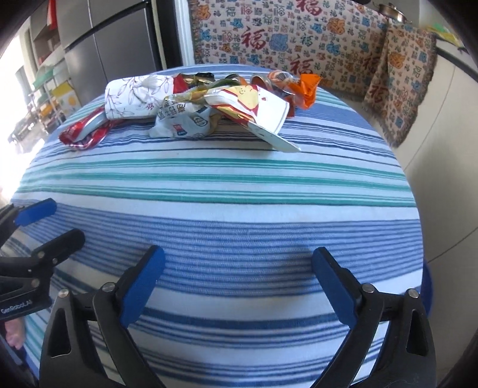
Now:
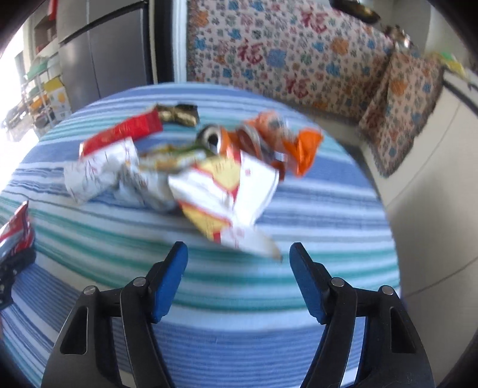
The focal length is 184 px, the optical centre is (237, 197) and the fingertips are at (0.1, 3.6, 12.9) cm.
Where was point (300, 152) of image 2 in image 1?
[303, 89]
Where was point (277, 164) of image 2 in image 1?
[287, 98]
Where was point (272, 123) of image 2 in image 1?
[279, 76]
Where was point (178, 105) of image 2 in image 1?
[197, 73]
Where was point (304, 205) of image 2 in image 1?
[314, 132]
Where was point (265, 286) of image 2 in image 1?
[291, 184]
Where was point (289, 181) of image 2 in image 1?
[298, 117]
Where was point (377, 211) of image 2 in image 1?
[381, 144]
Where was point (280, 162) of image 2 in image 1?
[289, 97]
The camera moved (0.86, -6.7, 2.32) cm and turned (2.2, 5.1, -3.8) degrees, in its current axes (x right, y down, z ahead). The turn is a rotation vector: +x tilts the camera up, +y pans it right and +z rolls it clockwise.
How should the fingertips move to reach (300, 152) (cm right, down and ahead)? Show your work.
Same point in image 1: (303, 89)
Lens distortion: too large to triangulate
Depth by eye ~ 15.0 cm
Right of the camera ~ 5.4 cm
Down from the camera ~ -3.9 cm
From the fingertips = (right, down, depth) - fingertips = (5.4, -3.9, 15.0) - (0.1, 3.6, 12.9) = (5.3, -7.5, 2.1) cm
Between the fingers? no
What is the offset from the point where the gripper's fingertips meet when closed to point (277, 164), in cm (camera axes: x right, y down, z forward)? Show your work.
Same point in image 1: (287, 98)
Lens distortion: too large to triangulate
Depth by eye ~ 16.5 cm
Right of the camera ~ 3.7 cm
Down from the camera ~ -3.1 cm
From the fingertips = (right, down, depth) - fingertips = (3.7, -3.1, 16.5) - (0.1, 3.6, 12.9) = (3.6, -6.7, 3.6) cm
Between the fingers? no
